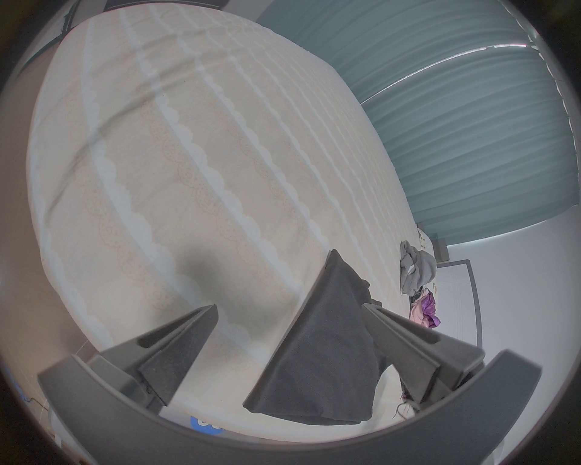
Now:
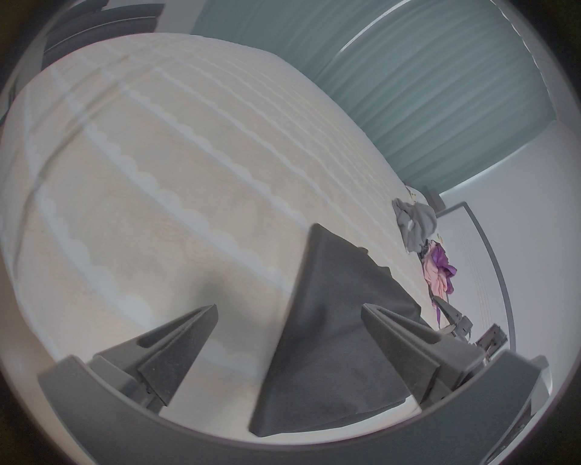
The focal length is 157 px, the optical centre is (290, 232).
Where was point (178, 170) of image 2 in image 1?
[243, 176]
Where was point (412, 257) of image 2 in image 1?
[404, 299]
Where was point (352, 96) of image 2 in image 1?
[393, 129]
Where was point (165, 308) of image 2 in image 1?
[212, 294]
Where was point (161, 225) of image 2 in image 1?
[222, 223]
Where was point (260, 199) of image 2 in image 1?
[300, 220]
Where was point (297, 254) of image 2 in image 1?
[316, 273]
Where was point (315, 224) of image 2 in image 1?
[333, 250]
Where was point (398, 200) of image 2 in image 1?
[406, 242]
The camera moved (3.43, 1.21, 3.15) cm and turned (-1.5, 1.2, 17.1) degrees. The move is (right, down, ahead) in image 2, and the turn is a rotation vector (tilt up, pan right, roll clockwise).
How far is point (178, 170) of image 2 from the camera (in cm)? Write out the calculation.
Same point in image 1: (243, 176)
Lens distortion: too large to triangulate
Estimated depth ≈ 11.9 cm
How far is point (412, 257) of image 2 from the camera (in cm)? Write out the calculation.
Same point in image 1: (404, 299)
Lens distortion: too large to triangulate
Estimated depth ≈ 44.9 cm
